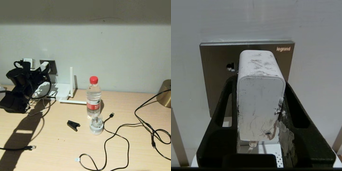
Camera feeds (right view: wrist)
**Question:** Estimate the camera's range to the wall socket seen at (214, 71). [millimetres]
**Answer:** ~156 millimetres

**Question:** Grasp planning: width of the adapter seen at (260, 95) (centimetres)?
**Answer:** ~3.3 centimetres

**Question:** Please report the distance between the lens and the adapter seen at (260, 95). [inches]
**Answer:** ~4.2 inches

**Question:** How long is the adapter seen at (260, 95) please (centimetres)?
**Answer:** ~7.7 centimetres

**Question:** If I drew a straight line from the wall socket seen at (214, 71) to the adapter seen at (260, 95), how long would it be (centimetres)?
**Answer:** ~6.7 centimetres

